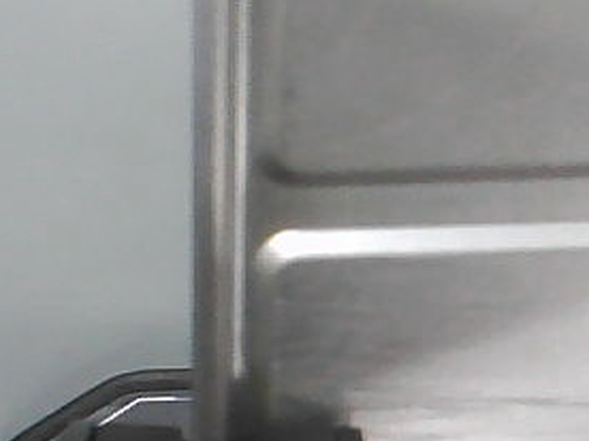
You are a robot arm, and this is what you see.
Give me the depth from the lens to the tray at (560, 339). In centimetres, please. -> 13.6 cm.
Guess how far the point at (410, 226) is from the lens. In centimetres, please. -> Roughly 12.6 cm.
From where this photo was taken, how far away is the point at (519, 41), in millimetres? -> That's 123 mm.
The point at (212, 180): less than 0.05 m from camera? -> No.
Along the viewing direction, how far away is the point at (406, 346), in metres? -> Estimated at 0.130 m.
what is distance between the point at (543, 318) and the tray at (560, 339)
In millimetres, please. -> Best guess: 4 mm.
